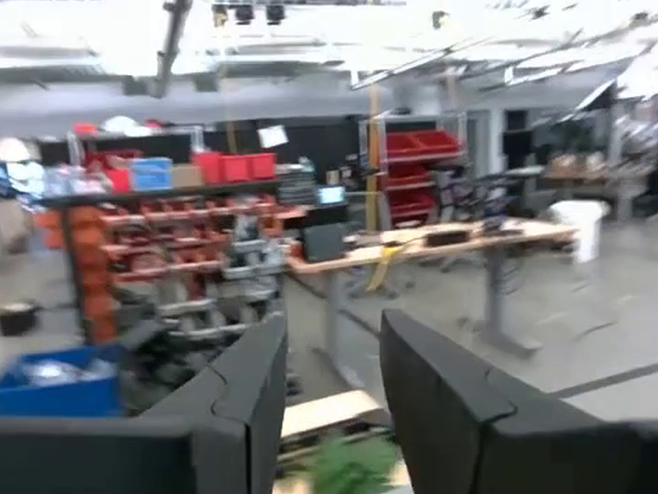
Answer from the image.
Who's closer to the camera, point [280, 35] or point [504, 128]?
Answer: point [280, 35]
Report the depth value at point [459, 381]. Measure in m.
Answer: about 0.07 metres
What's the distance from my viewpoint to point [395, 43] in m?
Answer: about 5.07 metres
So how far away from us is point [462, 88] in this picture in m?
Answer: about 5.37 metres
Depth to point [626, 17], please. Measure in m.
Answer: about 5.02 metres
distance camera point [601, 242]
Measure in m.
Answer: about 5.37 metres
